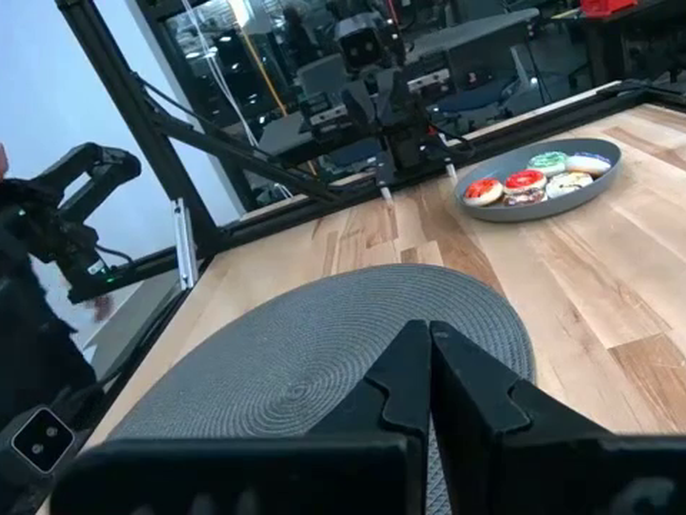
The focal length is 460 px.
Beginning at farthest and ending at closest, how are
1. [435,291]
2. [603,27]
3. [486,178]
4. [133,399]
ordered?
[603,27]
[486,178]
[133,399]
[435,291]

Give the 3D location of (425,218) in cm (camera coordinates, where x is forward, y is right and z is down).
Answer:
(59.1, 10.7, -5.0)

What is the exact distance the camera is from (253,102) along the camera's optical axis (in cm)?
374.6

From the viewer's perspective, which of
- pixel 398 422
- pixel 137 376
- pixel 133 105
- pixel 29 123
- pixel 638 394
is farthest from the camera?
pixel 29 123

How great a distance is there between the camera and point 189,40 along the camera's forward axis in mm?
3632

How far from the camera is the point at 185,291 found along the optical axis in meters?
0.69

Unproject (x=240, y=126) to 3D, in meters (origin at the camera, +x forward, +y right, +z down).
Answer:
(3.800, -0.802, -1.043)

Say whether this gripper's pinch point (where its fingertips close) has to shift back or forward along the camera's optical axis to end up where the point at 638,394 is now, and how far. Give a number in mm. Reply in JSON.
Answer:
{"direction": "forward", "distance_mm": 141}

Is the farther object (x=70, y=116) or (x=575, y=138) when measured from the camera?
(x=70, y=116)

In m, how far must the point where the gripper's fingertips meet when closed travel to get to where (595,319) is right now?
0.26

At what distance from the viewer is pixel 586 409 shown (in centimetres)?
25.4

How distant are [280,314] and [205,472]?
18.76 inches

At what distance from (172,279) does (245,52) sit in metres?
3.25

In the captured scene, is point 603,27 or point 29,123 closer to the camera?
point 603,27

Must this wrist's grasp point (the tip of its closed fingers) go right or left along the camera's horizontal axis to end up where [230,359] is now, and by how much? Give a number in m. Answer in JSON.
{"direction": "left", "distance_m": 0.129}

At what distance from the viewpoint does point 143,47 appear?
3.52 metres

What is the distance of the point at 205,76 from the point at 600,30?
9.284 feet

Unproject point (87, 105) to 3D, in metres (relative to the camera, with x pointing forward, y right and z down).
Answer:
(3.030, -1.571, -0.944)

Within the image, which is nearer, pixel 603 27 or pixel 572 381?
pixel 572 381

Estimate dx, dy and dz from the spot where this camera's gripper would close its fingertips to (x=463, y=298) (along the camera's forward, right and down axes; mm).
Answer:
(292, 85, 16)

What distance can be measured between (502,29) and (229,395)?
1057mm

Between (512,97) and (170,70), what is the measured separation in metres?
2.57

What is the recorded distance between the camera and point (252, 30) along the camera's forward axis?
354.1 cm

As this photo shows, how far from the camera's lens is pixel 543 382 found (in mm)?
284

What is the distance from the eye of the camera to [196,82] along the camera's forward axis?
375.0 cm

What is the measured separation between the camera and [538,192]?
49.7cm

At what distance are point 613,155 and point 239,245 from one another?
56.6cm
